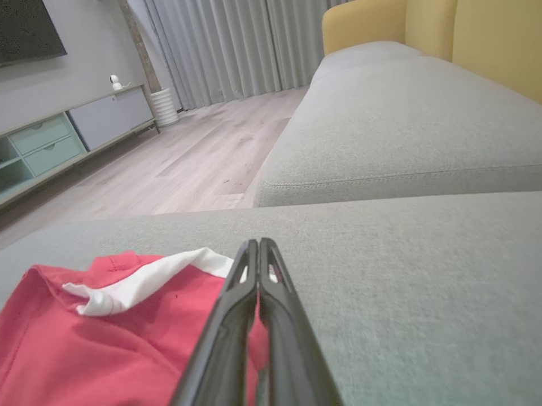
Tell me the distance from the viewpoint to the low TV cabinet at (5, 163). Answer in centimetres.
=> 158.6 cm, roughly.
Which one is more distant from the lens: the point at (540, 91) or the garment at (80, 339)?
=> The more distant is the point at (540, 91).
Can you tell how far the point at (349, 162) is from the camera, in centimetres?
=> Roughly 48.5 cm from the viewpoint.
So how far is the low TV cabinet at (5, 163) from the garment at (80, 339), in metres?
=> They're about 2.131 m apart.
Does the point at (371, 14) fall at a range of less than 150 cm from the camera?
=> No.
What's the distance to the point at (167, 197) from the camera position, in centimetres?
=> That's 141.3 cm.
